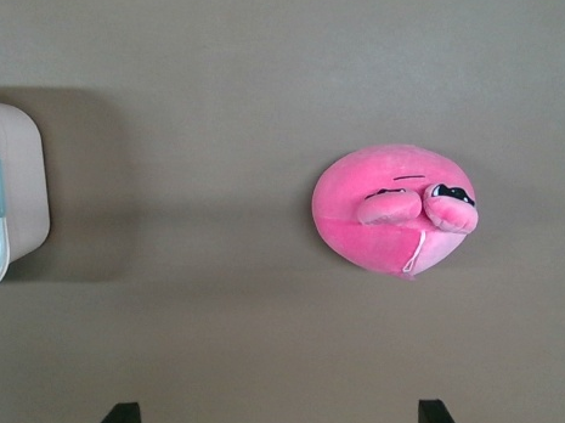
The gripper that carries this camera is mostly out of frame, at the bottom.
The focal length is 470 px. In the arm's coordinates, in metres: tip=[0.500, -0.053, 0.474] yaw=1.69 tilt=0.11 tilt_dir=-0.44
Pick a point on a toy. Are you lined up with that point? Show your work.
Toy: at (396, 208)
Where the gripper would land: (318, 219)
Offset right in the image: about 0.077 m
Offset up in the image: about 0.029 m
Image right, in the arm's axes = (cos(yaw), sin(yaw)) = (cos(1.69), sin(1.69)) = (-0.119, 0.993)
Image up, in the arm's axes = (-sin(yaw), cos(yaw)) = (-0.993, -0.119)
Move = offset right * image right + offset up * image up = 0.077 * (-0.119, 0.993) + 0.029 * (-0.993, -0.119) = (-0.038, 0.073) m
Target = tip + move = (0.500, -0.053) + (-0.038, 0.073) = (0.462, 0.020) m
Length of the move = sqrt((-0.038)^2 + 0.073^2) = 0.082 m
Lined up (within 0.02 m)? 0.082 >= 0.02, so no
